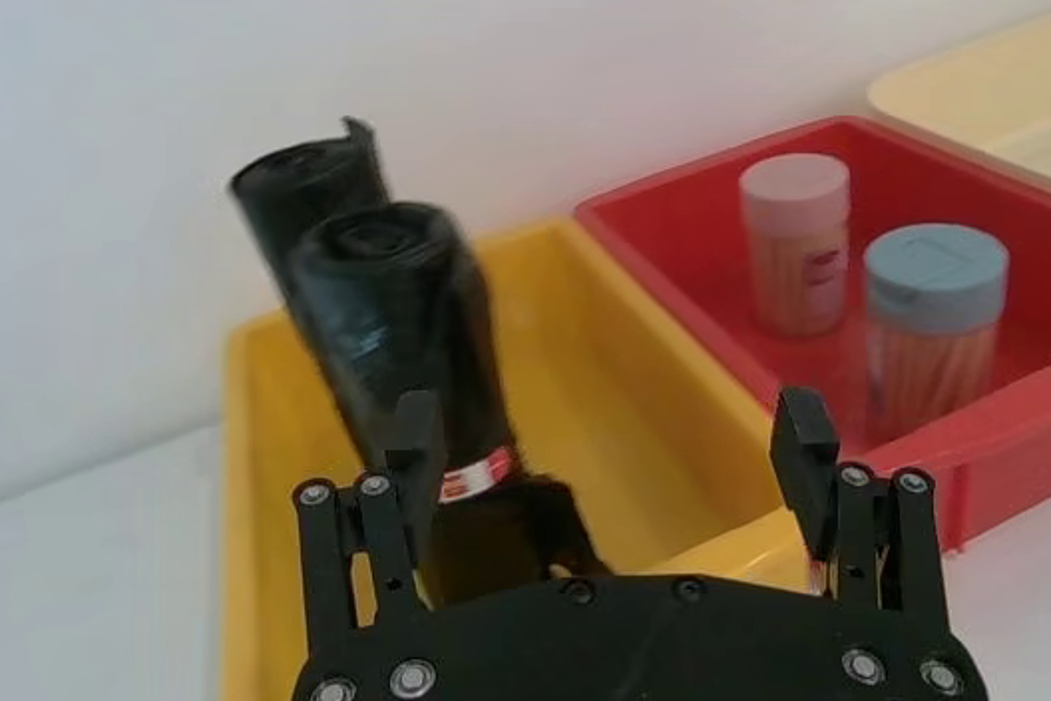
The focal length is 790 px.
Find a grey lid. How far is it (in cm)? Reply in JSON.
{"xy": [936, 277], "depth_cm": 29.6}
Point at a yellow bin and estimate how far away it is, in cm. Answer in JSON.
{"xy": [624, 409], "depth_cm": 39.7}
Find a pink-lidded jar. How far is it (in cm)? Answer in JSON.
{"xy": [795, 198], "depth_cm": 37.4}
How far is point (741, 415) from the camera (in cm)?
27.4
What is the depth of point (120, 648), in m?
0.34
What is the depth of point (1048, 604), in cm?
27.7
